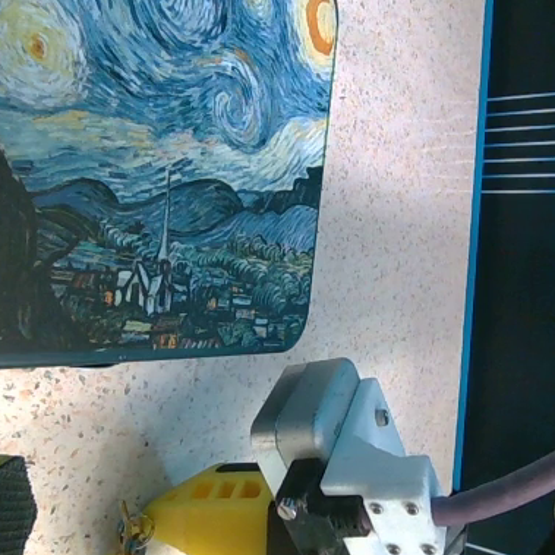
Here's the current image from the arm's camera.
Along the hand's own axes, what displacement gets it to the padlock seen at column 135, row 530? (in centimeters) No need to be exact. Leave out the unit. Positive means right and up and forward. (-6, -13, 9)
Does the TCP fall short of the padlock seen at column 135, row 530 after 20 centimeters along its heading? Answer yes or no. No
